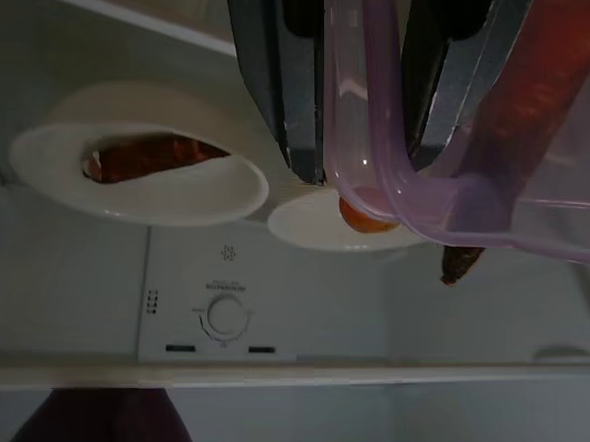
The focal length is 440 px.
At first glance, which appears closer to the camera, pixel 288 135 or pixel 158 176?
pixel 288 135

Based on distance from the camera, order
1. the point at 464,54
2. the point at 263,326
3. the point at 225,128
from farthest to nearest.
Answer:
the point at 263,326, the point at 225,128, the point at 464,54

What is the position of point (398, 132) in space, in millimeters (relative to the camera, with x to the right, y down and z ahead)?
(19, -16, 81)

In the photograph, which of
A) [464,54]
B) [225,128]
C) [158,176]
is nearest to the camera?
[464,54]

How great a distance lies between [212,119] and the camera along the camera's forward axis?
0.743ft

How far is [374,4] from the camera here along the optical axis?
0.073 metres

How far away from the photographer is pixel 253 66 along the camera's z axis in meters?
0.069

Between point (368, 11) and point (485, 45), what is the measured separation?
0.021m

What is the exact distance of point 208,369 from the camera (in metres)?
0.179

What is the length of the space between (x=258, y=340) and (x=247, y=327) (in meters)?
0.019

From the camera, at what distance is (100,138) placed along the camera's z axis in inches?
11.70

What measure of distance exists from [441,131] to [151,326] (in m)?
0.406

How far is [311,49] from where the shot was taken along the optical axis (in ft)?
0.212

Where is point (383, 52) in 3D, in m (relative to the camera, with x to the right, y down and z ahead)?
(0.015, -0.029, 0.076)

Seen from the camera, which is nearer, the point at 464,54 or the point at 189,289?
the point at 464,54

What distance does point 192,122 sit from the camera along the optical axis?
0.219 metres

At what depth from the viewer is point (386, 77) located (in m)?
0.077

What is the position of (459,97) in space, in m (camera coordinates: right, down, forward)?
(0.027, -0.020, 0.071)

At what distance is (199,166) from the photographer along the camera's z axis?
0.331 meters

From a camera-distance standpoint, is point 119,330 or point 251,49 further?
point 119,330

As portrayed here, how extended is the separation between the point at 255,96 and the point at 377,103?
22mm

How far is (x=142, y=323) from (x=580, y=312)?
1.295 feet

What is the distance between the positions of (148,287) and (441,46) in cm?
41.9
